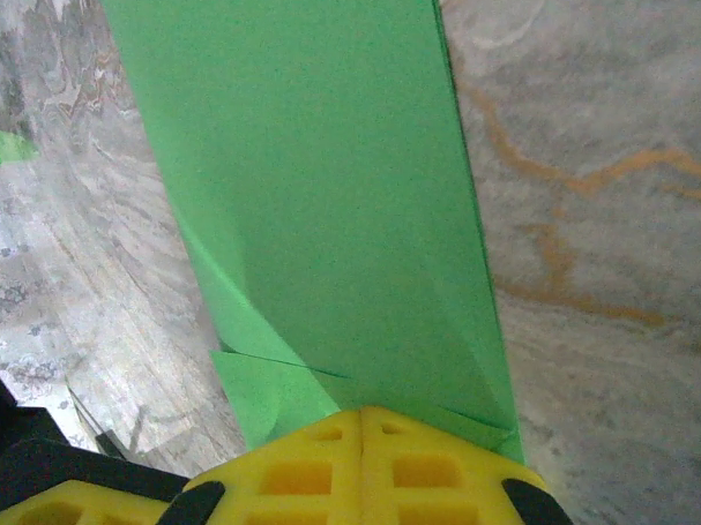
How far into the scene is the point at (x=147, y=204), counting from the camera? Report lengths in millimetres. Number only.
158
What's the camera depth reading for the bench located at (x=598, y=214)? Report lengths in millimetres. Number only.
48
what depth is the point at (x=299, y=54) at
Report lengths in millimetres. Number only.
75
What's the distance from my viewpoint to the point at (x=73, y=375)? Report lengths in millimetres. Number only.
559
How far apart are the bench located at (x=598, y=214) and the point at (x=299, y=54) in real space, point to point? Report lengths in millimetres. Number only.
53
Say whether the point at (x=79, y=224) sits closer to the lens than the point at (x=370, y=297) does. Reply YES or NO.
NO
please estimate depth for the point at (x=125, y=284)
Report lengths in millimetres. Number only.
217
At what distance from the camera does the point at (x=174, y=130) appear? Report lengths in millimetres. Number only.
120
